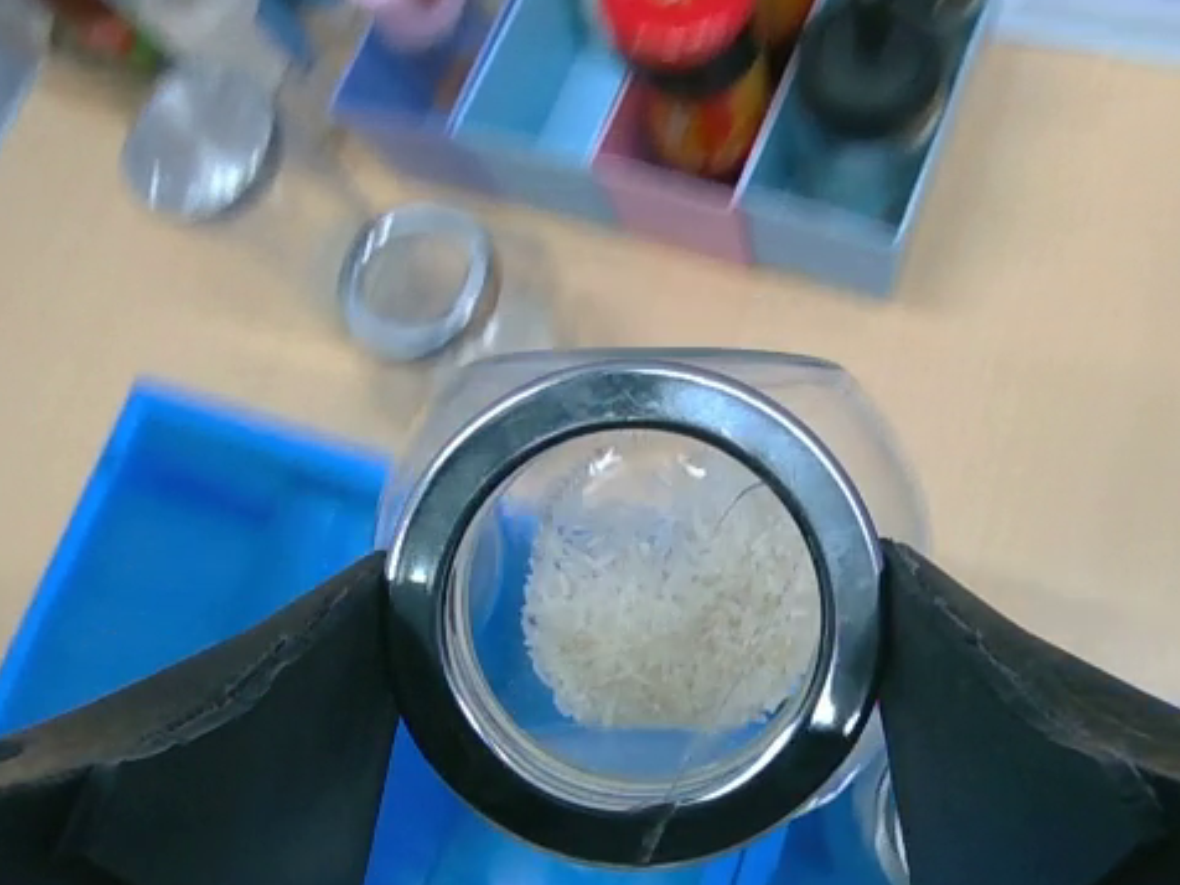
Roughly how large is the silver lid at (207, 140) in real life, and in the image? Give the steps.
Actual size ≈ 6.6 cm
Opposite edges: (170, 216), (242, 72)
Apparent size = √((242 - 170)² + (216 - 72)²) = 161 px
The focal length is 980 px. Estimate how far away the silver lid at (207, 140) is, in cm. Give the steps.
Depth = focal length · actual size / apparent size = 980 · 6.6 / 161 = 40.2 cm
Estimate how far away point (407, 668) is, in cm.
13.2
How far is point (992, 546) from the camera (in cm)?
43.7
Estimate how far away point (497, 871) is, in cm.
43.6
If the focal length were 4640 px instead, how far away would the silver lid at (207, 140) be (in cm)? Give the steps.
Depth = focal length · actual size / apparent size = 4640 · 6.6 / 161 = 190.2 cm
